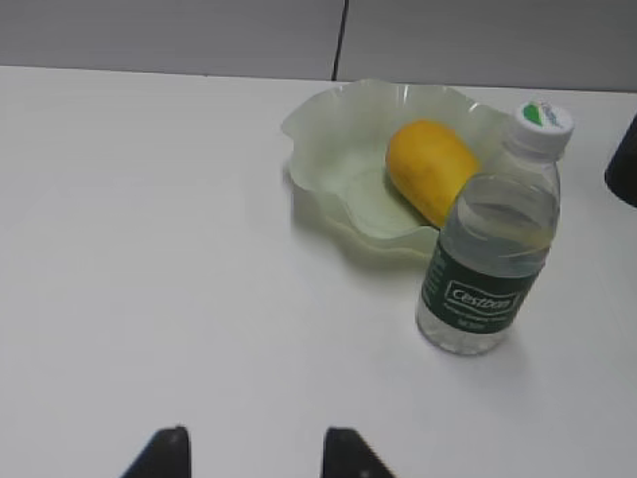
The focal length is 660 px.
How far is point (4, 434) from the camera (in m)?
0.395
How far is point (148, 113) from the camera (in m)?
0.636
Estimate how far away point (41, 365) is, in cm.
43.0
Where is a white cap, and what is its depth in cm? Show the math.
Location: (540, 127)
Endpoints: (511, 118), (568, 139)
Size in pixels = √((568 − 511)² + (139 − 118)²) = 61 px
Physical size ≈ 3.0 cm
Depth = focal length × physical size / size in pixels = 660 × 3.0 / 61 = 32.5 cm
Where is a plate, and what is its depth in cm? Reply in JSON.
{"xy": [342, 128], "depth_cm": 58.5}
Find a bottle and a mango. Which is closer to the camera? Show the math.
Bottle: pixel (498, 232), depth ≈ 37.9 cm
Mango: pixel (430, 162), depth ≈ 52.0 cm
Comparison: 37.9 < 52.0
Answer: bottle
